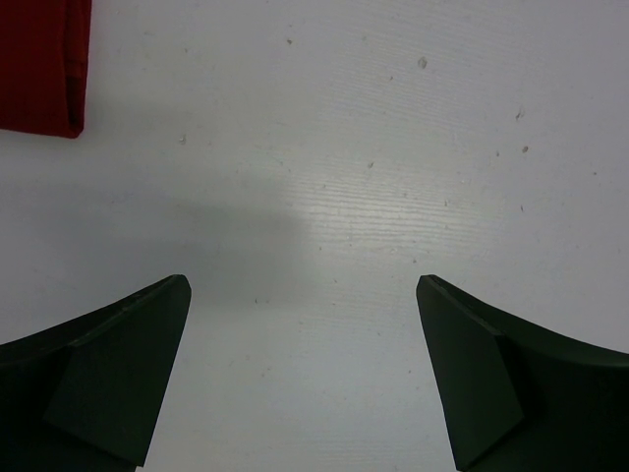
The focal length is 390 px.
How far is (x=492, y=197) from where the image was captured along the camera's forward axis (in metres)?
0.301

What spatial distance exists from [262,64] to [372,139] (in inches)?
3.60

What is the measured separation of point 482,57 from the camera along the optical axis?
0.283 meters

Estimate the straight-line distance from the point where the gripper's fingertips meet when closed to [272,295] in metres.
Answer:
0.136

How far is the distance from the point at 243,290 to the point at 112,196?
0.354 ft

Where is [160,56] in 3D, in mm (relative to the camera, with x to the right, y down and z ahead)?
(-101, -119, 246)

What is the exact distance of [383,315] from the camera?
0.299 m

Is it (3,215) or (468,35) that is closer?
(3,215)

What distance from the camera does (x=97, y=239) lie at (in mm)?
255

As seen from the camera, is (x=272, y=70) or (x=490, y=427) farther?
(x=272, y=70)

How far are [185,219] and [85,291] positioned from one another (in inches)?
3.27

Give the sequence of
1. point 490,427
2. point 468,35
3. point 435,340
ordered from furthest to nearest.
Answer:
point 468,35 > point 435,340 > point 490,427

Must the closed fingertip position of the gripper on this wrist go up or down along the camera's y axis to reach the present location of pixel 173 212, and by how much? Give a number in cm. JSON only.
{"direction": "up", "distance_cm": 3.6}

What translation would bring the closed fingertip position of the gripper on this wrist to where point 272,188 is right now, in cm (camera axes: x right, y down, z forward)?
(-2.5, -5.4, 12.1)

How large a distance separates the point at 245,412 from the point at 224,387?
0.026m

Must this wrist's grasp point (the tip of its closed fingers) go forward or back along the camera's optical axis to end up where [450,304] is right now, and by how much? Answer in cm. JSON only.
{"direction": "back", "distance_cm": 3.6}

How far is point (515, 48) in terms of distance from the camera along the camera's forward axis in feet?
0.939

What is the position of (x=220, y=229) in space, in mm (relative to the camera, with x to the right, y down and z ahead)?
(-67, -8, 268)

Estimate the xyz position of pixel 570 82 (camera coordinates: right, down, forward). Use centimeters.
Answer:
(19.9, -12.5, 29.8)

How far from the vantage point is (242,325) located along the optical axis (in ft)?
0.920

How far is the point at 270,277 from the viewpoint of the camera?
0.279m

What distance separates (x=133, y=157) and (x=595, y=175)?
0.357 metres

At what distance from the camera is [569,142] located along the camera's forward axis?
0.305m

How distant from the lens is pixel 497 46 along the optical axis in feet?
0.931

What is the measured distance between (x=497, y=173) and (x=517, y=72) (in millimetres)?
77

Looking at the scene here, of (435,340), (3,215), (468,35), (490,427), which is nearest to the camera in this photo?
(490,427)

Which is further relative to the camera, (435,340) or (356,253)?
(356,253)
